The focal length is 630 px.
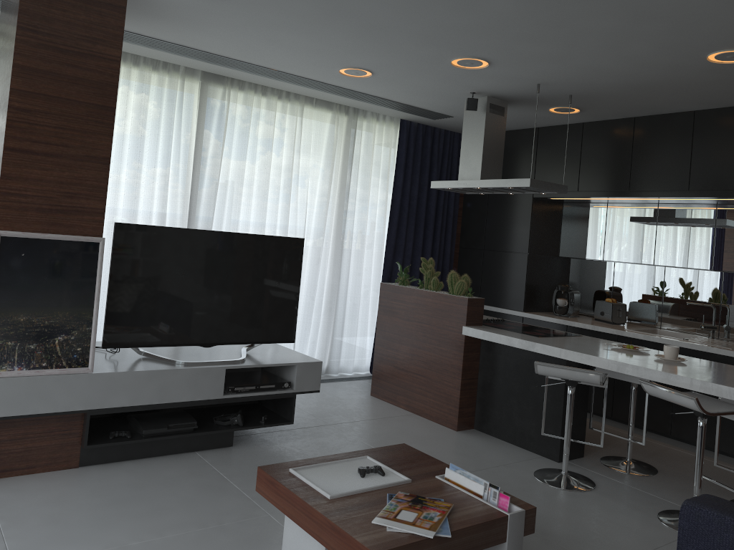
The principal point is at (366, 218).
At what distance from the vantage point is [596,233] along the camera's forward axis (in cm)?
605

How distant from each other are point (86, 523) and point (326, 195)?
3606 mm

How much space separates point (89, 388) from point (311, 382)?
53.4 inches

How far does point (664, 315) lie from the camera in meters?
5.66

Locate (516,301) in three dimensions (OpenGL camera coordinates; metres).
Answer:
(1.45, -0.80, -6.14)

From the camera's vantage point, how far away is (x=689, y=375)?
333 centimetres

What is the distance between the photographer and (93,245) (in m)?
3.30

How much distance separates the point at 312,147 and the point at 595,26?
3.04 meters

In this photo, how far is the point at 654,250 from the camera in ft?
18.3

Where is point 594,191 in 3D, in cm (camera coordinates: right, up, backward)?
(200, 24, -557)

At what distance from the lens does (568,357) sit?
3848mm

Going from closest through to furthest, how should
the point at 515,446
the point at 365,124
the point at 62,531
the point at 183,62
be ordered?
the point at 62,531 < the point at 515,446 < the point at 183,62 < the point at 365,124

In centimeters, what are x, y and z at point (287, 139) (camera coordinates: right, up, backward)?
(-72, 71, -568)

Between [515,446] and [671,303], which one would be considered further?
[671,303]

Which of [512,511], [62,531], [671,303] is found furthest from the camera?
[671,303]

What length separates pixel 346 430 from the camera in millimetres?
4342

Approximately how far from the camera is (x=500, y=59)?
408 centimetres

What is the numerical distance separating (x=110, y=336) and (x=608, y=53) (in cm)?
331

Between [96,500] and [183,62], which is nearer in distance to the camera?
[96,500]

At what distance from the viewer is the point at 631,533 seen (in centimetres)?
310

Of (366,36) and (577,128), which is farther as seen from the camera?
(577,128)

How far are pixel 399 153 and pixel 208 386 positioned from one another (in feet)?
11.2

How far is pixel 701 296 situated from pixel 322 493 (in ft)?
14.1
